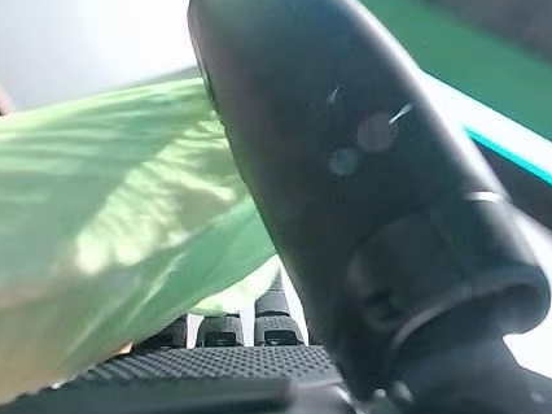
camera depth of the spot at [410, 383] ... 2.3 inches
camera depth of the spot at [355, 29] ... 3.0 inches
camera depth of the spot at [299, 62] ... 3.0 inches
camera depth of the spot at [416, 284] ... 2.2 inches
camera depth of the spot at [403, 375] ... 2.3 inches
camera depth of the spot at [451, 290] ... 2.2 inches
